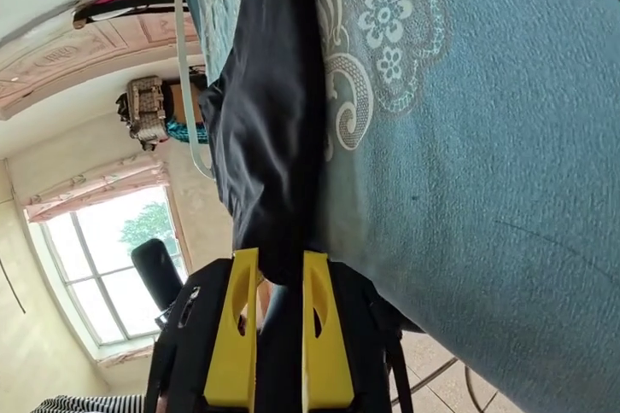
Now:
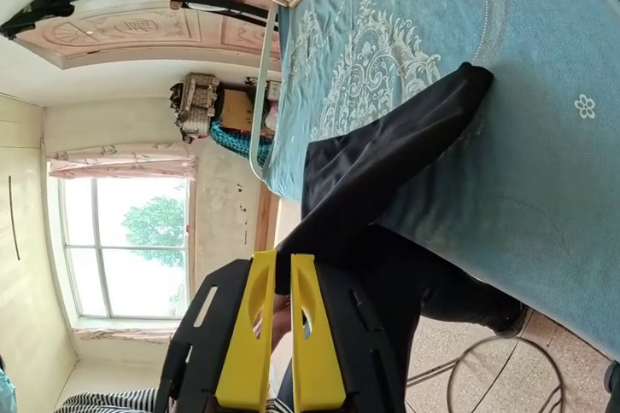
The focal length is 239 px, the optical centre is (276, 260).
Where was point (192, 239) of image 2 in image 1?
[184, 244]
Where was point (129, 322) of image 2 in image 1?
[147, 339]
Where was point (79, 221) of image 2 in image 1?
[71, 256]
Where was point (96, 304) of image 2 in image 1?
[110, 330]
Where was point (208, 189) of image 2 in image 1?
[186, 190]
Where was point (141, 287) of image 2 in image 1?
[148, 303]
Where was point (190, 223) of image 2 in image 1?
[177, 229]
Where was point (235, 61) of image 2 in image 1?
[171, 54]
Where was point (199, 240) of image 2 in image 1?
[190, 243]
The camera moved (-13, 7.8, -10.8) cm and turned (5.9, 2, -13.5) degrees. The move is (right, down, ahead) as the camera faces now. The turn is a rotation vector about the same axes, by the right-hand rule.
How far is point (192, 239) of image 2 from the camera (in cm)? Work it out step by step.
Match in image 1: (184, 244)
Lens distortion: small
Without the rotation = (184, 244) rotated by (-5.9, -2, 13.5) degrees = (178, 246)
Disparity in x = 178 - 192 = -14 px
Pixels from centre = 178 - 276 = -98 px
Depth = (focal length * move right - pixels from centre * move ahead) / disparity = (239 * (-13) - (-98) * (-10.8)) / (-14) = (-3107 - 1058.4) / (-14) = -4165.4 / (-14) = 297.5 cm
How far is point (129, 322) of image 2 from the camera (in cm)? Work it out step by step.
Match in image 1: (147, 339)
Lens distortion: too large to triangulate
Depth by eye: about 320.1 cm
